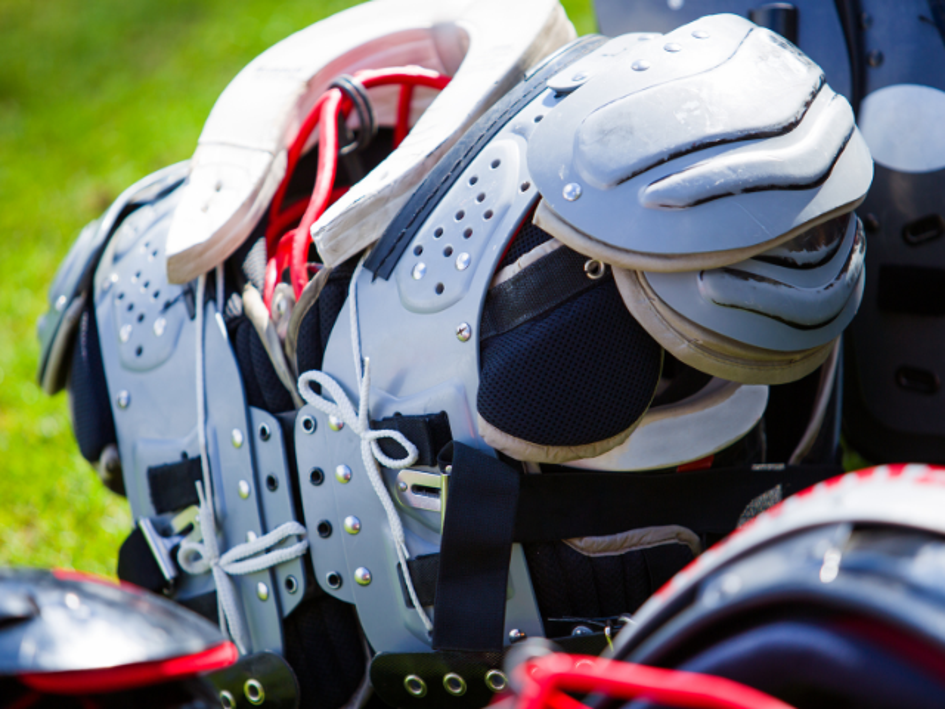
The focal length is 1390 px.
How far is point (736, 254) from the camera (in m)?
0.665
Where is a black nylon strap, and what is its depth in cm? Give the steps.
Pixel: (476, 553)
Edges: (467, 649), (485, 454)
Size in pixels = sqrt((485 - 467)^2 + (649 - 454)^2) = 196 px
Actual size: about 10.2 cm
Depth = focal length * actual size / size in pixels = 1390 * 10.2 / 196 = 72.3 cm
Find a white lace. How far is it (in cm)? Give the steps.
Pixel: (207, 522)
Edges: (198, 279), (245, 652)
Size in pixels = sqrt((245 - 198)^2 + (652 - 279)^2) = 376 px
Actual size: about 22.1 cm
Depth = focal length * actual size / size in pixels = 1390 * 22.1 / 376 = 81.7 cm
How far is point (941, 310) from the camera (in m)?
0.864
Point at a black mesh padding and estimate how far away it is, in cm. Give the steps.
Pixel: (570, 372)
Edges: (479, 408), (654, 340)
Size in pixels = sqrt((654 - 479)^2 + (408 - 340)^2) = 188 px
Actual size: about 9.5 cm
Depth = focal length * actual size / size in pixels = 1390 * 9.5 / 188 = 70.2 cm
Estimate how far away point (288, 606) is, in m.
0.807
